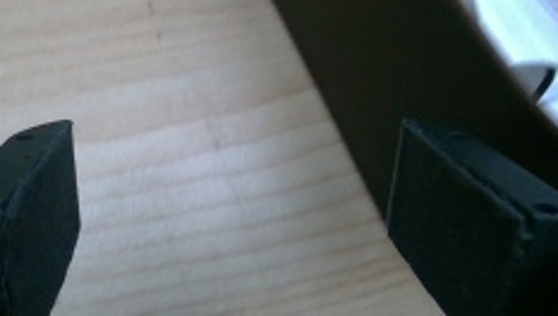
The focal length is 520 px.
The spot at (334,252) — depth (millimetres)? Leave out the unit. 148
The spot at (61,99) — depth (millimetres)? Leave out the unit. 153
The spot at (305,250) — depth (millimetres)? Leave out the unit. 147
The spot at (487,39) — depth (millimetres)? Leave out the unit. 109
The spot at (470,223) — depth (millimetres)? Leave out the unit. 84
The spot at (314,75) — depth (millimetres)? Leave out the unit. 176
